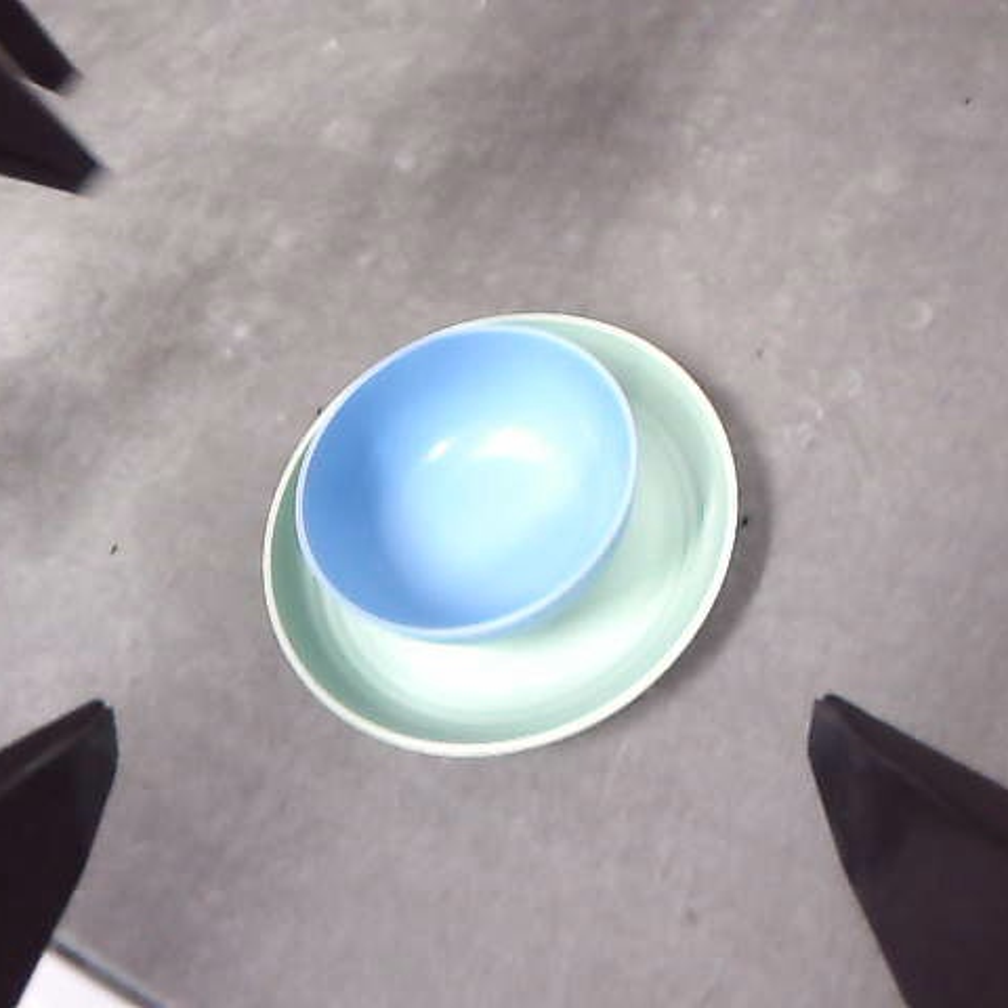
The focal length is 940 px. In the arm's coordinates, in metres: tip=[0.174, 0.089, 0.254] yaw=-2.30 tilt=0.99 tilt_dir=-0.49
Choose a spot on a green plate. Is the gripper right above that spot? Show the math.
Green plate: pixel (521, 691)
Where the gripper would land: (705, 969)
Error right in the picture ≈ -0.056 m
Error up in the picture ≈ 0.097 m
Picture right, in the arm's axes = (cos(yaw), sin(yaw)) = (cos(-2.30), sin(-2.30)) = (-0.666, -0.746)
Picture up, in the arm's axes = (-sin(yaw), cos(yaw)) = (0.746, -0.666)
Move = error right × picture right + error up × picture up = -0.056 × (-0.666, -0.746) + 0.097 × (0.746, -0.666) = (0.110, -0.023) m
New position = tip + move = (0.174, 0.089) + (0.110, -0.023) = (0.284, 0.066) m
Length of the move = √(0.110² + (-0.023)²) = 0.112 m
Lined up (within 0.02 m)? 0.112 ≥ 0.02, so no
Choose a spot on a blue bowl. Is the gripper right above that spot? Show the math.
Blue bowl: pixel (467, 484)
Where the gripper would land: (705, 969)
Error right in the picture ≈ -0.077 m
Error up in the picture ≈ 0.196 m
Picture right, in the arm's axes = (cos(yaw), sin(yaw)) = (cos(-2.30), sin(-2.30)) = (-0.666, -0.746)
Picture up, in the arm's axes = (-sin(yaw), cos(yaw)) = (0.746, -0.666)
Move = error right × picture right + error up × picture up = -0.077 × (-0.666, -0.746) + 0.196 × (0.746, -0.666) = (0.197, -0.073) m
New position = tip + move = (0.174, 0.089) + (0.197, -0.073) = (0.371, 0.016) m
Length of the move = √(0.197² + (-0.073)²) = 0.210 m
Lined up (within 0.02 m)? 0.210 ≥ 0.02, so no
